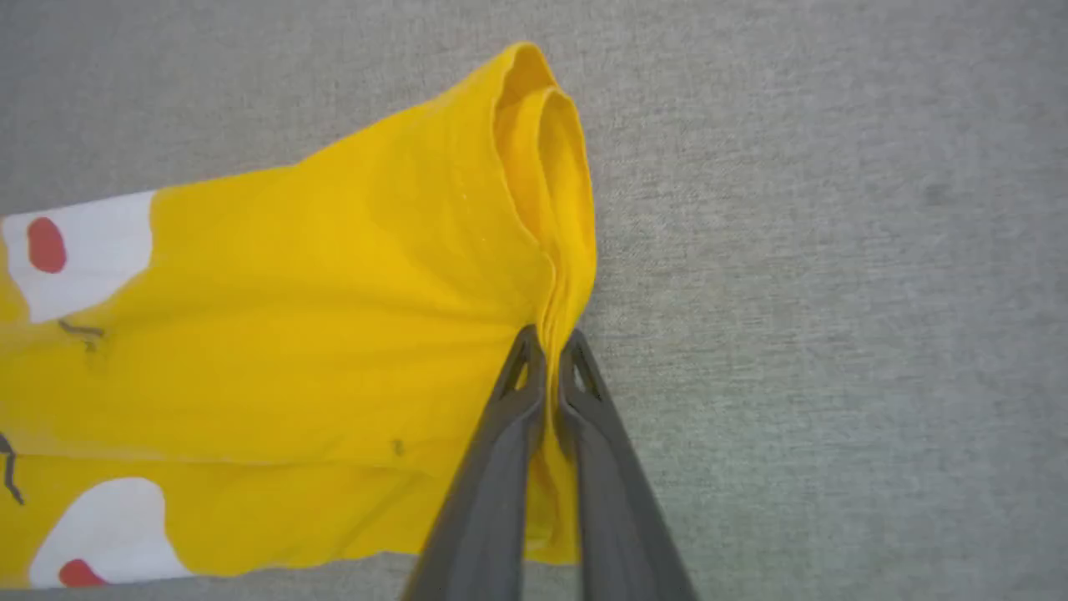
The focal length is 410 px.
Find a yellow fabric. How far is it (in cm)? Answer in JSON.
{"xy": [276, 386], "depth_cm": 11.8}
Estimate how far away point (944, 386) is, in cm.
9.6
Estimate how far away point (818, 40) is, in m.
0.109
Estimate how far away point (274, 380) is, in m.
0.118
